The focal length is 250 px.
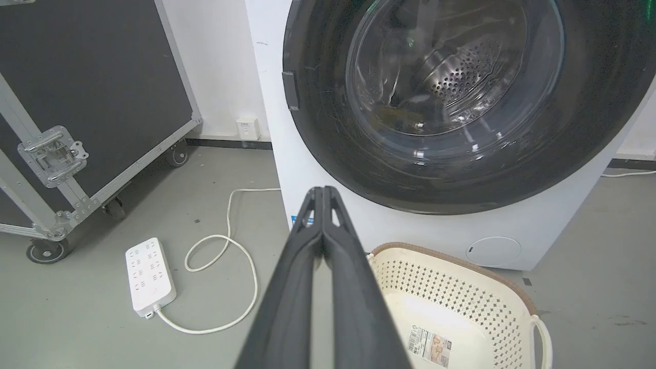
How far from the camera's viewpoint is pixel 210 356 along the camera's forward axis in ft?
1.716

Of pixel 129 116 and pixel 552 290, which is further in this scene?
pixel 129 116

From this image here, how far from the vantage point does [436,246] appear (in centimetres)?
60.0

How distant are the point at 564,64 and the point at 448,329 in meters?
0.528

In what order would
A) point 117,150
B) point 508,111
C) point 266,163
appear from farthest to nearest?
point 266,163 → point 117,150 → point 508,111

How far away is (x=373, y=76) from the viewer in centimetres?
42.5

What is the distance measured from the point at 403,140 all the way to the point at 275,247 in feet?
1.578

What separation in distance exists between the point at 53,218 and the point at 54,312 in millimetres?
253

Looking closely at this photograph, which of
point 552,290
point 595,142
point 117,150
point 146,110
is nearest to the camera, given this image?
point 595,142

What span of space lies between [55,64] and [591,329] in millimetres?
1408

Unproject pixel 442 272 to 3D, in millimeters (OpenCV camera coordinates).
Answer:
(248, 200, 524)

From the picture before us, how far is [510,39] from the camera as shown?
354 mm

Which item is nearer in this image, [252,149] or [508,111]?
[508,111]

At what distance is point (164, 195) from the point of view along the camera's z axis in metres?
1.003

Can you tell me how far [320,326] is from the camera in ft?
1.741

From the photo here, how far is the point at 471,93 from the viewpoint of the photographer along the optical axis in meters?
0.417

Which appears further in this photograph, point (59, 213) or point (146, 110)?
point (146, 110)

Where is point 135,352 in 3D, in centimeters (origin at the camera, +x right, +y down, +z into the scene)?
(-42.5, 39.0, 53.6)

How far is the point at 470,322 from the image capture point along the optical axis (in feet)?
1.725

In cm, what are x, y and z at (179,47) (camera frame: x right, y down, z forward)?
(-60.5, -54.5, 101.7)

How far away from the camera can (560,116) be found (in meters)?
0.344

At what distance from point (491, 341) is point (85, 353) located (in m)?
0.889

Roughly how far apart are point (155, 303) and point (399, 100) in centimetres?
72.8
